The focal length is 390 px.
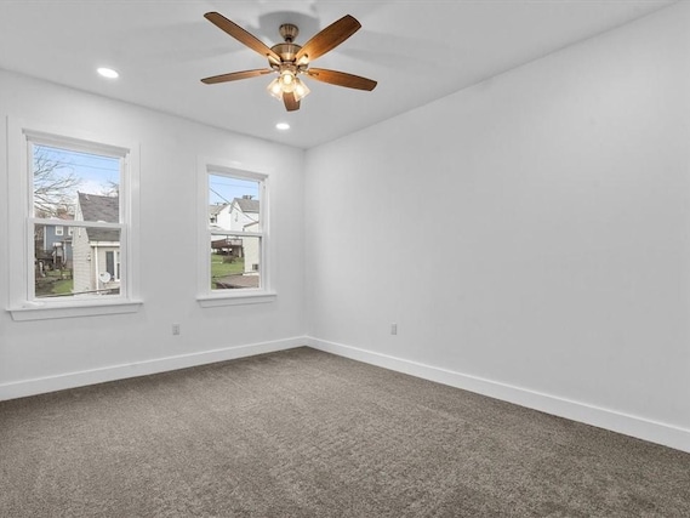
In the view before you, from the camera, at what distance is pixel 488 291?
3.44 m

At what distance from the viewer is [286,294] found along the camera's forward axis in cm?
516

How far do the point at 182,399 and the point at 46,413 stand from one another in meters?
0.95

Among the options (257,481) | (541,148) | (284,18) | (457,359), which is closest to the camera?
(257,481)

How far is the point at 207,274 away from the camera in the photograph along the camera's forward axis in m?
4.41

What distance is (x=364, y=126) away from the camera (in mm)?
4513

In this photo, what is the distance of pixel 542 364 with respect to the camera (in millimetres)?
3101

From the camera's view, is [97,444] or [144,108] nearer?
[97,444]

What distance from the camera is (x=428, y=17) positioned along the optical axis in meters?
2.56

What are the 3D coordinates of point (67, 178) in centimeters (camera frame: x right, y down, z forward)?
(-259, -75, 357)

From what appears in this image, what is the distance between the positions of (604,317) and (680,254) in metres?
0.58

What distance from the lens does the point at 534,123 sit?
10.3ft

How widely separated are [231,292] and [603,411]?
368 centimetres

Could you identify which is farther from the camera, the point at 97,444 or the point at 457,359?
the point at 457,359

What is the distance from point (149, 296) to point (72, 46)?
2.24 metres

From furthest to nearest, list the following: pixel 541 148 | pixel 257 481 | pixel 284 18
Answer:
pixel 541 148 > pixel 284 18 > pixel 257 481

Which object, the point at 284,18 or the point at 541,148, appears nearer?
the point at 284,18

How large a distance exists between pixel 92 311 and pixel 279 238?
2257mm

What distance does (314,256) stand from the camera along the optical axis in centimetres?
521

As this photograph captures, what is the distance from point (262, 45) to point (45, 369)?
3209 millimetres

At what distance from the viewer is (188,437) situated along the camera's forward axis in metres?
2.54

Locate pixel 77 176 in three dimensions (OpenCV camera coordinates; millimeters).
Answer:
(-2535, -780, 3628)

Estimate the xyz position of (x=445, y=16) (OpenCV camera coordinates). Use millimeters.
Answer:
(640, -1550, 2553)
